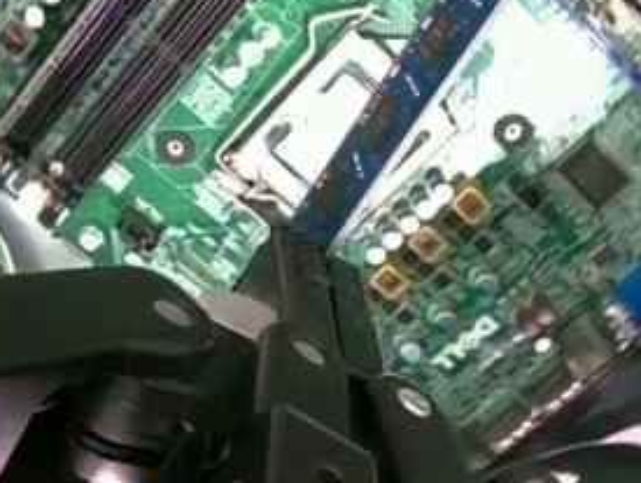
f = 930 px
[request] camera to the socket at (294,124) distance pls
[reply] roughly 293 mm
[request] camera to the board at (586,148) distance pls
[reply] roughly 303 mm
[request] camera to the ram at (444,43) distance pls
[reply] roughly 186 mm
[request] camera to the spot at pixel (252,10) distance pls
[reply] roughly 283 mm
